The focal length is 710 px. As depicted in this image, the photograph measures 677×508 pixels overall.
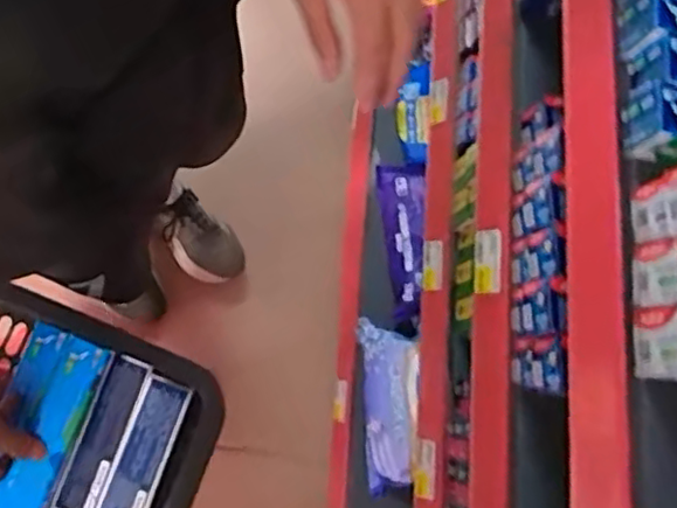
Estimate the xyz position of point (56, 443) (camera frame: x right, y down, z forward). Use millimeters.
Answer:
(-253, 163, 642)

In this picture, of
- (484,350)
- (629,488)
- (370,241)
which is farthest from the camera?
(370,241)

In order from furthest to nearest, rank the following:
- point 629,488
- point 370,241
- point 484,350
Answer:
point 370,241 > point 484,350 > point 629,488

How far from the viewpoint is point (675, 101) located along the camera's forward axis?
524 mm

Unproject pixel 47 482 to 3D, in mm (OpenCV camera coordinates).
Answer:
(-257, 195, 637)

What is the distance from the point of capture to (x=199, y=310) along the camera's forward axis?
4.601 ft

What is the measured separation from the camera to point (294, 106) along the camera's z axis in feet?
4.373

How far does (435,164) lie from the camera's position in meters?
0.981

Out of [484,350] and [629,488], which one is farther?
[484,350]

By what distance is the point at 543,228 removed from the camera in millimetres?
671

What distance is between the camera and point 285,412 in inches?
53.10

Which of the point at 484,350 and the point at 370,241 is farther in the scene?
the point at 370,241

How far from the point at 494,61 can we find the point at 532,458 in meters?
0.400

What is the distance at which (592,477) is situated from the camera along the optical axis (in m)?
0.556

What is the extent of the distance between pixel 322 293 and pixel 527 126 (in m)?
0.651

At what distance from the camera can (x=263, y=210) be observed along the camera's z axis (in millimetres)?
1372

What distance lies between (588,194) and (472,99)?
15.13 inches

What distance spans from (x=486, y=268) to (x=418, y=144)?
533mm

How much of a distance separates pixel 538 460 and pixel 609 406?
0.166m

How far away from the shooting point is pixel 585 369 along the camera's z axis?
557 millimetres

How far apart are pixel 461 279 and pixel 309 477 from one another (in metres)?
0.564

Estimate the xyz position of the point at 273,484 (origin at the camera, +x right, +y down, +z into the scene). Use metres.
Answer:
(-0.127, 0.381, 1.332)

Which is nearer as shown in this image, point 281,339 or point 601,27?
point 601,27
